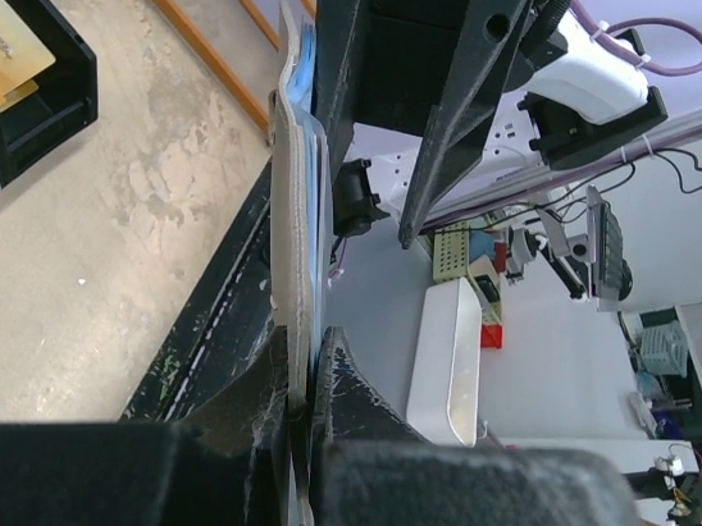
Estimate the true distance between the surface at (360, 193) and the surface at (369, 428).
A: 10.2 inches
B: 21.5 inches
B: 21.5 inches
What's the z-distance of the surface at (360, 193) from the camera?
A: 24.2 inches
B: 11.8 inches
C: 5.8 inches
A: 24.2 inches
is the surface at (55, 81) further away than 12 inches from cam
A: Yes
B: No
A: Yes
Which one is more in the foreground, the surface at (369, 428) or the surface at (55, 136)?
A: the surface at (369, 428)
B: the surface at (55, 136)
A: the surface at (369, 428)
The surface at (687, 228) or the surface at (218, 419), which one's closer?
A: the surface at (218, 419)
B: the surface at (687, 228)
A: the surface at (218, 419)
In this picture, how far from the camera is the surface at (22, 344)?
A: 14.8 inches
B: 4.3 inches
C: 8.0 inches
D: 2.3 inches
A: 14.8 inches
How much distance lies between the surface at (55, 81) and the surface at (687, 228), point to point?
A: 255.5 inches
B: 119.2 inches
C: 174.5 inches
D: 374.2 inches
B: 119.2 inches
how far apart the surface at (22, 344) and the surface at (55, 136)
A: 6.7 inches
B: 13.2 inches
A: 6.7 inches
